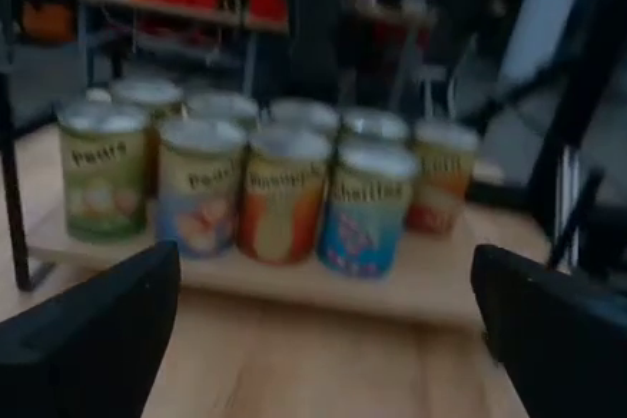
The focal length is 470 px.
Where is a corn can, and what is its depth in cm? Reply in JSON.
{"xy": [445, 146], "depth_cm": 42.8}
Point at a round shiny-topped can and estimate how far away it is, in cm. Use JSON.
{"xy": [370, 196], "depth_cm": 35.7}
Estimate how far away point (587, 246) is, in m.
0.636
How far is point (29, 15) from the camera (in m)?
4.358
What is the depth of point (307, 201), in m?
0.358
